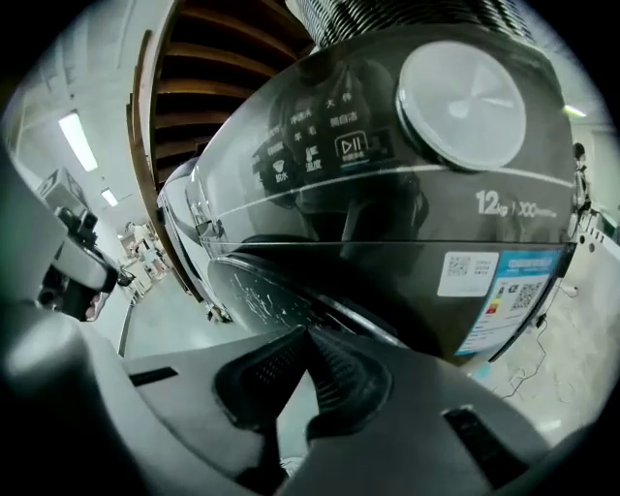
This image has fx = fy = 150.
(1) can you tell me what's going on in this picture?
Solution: a gripper is held close to the front of a dark grey washing machine in a brightly lit indoor room.
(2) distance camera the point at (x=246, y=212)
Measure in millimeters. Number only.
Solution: 142
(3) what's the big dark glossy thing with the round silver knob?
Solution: a washing machine
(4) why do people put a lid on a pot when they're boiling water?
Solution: the lid traps heat and steam, so the water boils faster.
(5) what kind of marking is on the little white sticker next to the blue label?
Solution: a qr code
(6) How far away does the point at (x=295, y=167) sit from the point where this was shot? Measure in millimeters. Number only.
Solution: 91
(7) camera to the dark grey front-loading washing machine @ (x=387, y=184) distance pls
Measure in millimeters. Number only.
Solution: 69
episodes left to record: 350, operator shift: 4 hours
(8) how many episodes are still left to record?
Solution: there are 350 episodes left to record.
